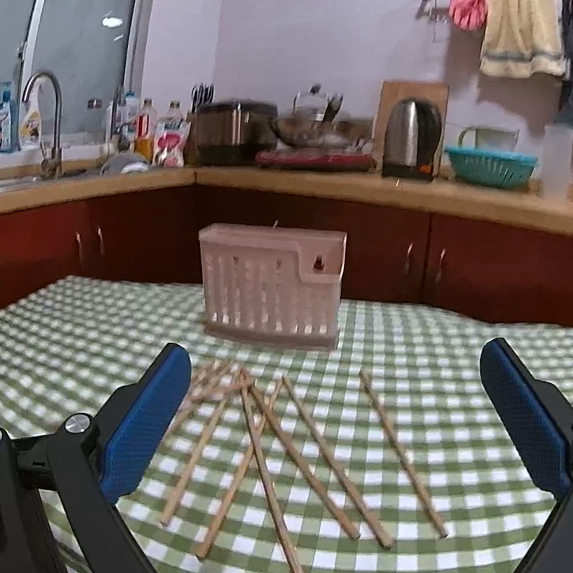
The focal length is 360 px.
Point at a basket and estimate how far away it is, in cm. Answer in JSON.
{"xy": [271, 283], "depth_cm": 43.8}
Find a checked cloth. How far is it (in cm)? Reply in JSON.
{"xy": [50, 357], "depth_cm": 35.2}
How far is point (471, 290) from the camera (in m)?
0.726
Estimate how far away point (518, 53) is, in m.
0.952
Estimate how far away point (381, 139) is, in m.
1.287
